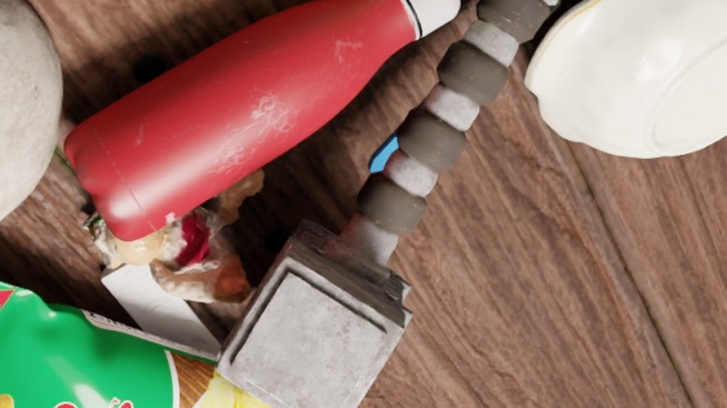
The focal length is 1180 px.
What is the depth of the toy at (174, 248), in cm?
70.9
